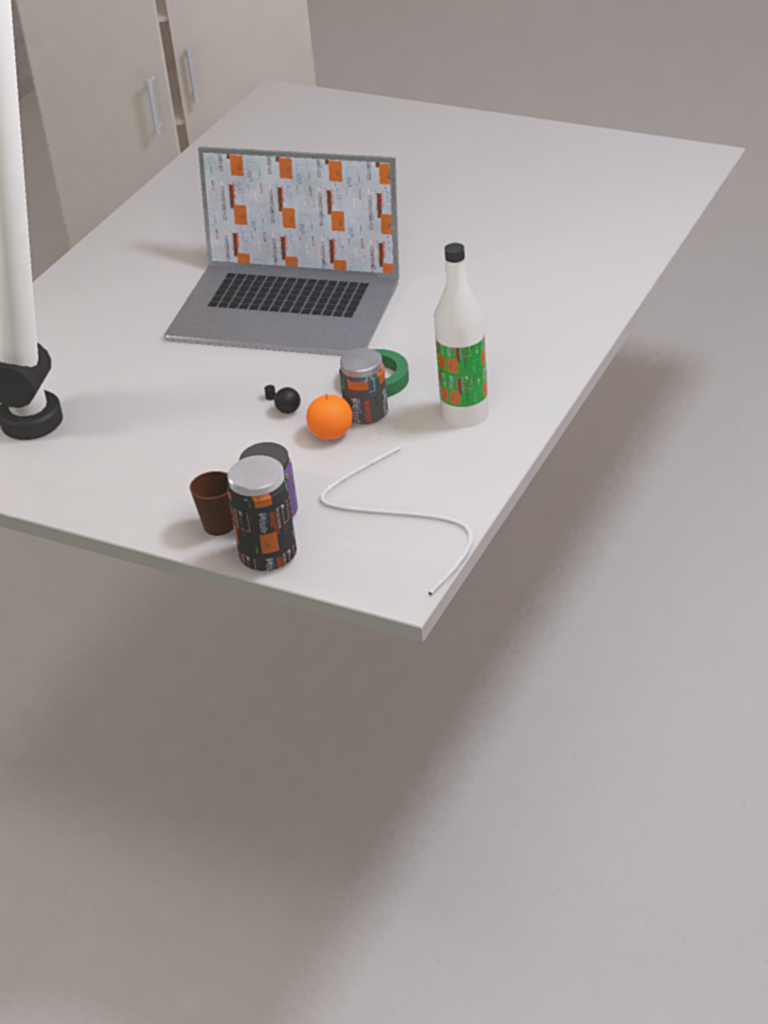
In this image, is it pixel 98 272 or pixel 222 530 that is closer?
pixel 222 530

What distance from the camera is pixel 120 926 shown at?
2979 millimetres

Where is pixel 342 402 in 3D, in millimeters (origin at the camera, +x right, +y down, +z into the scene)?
(-64, -170, 2772)

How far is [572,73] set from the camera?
536.5 centimetres

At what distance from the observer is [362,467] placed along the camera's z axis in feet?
8.95

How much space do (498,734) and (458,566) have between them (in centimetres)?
79.9

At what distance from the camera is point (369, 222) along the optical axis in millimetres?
3102

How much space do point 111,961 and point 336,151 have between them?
63.92 inches

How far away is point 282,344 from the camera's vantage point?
3.00 metres

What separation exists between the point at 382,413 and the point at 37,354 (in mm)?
552

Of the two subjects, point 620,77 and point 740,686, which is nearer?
point 740,686

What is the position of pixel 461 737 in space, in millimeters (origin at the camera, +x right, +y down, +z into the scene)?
(141, 410, 3255)

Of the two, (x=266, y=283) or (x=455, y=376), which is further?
(x=266, y=283)

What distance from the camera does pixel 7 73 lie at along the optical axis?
97.89 inches

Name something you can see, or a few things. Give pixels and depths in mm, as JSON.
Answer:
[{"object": "bottle", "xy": [460, 347], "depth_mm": 2702}]

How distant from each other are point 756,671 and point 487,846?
647 mm

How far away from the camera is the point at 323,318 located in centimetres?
305.5

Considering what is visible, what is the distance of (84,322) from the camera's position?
3.13 meters
